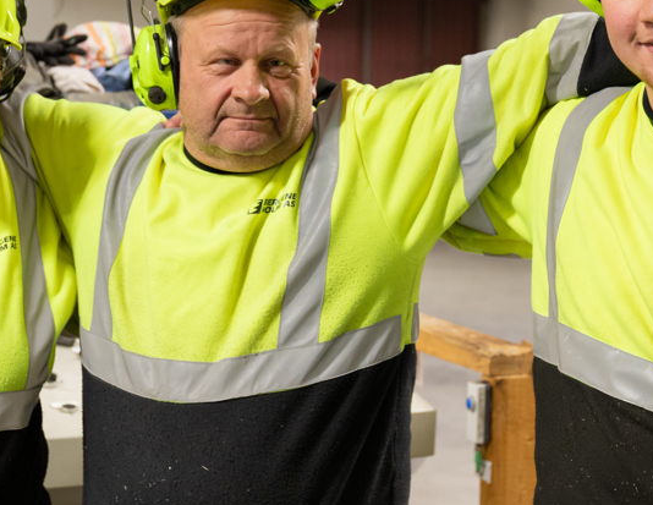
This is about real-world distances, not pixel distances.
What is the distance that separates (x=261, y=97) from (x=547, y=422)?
708 millimetres

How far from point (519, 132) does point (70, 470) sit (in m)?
1.35

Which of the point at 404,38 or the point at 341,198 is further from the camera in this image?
the point at 404,38

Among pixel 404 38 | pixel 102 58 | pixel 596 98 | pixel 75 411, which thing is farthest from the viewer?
pixel 404 38

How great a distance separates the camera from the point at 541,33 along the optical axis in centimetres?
186

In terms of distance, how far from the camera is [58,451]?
8.21 feet

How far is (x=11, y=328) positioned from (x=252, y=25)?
67 centimetres

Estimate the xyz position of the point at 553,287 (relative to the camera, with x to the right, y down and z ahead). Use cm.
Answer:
(36, 5, 175)

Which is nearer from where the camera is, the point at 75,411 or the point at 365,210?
the point at 365,210

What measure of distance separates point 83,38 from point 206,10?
1639mm

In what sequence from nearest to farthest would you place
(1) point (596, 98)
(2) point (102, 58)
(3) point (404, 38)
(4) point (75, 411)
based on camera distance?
(1) point (596, 98) → (4) point (75, 411) → (2) point (102, 58) → (3) point (404, 38)

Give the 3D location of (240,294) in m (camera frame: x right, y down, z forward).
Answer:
(-0.15, 0.07, 1.84)

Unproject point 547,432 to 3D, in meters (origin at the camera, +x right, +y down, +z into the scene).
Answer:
(0.35, 0.29, 1.78)

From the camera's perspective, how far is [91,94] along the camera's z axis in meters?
3.40

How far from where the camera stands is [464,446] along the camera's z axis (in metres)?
6.18

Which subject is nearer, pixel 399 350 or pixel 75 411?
pixel 399 350

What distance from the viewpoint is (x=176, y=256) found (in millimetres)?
1841

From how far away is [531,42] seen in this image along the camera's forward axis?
73.2 inches

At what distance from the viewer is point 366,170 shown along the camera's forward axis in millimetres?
1899

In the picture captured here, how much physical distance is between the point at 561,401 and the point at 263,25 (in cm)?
80

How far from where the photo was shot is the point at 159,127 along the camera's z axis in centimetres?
210

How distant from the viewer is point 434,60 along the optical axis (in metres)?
16.7

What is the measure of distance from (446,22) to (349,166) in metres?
15.5
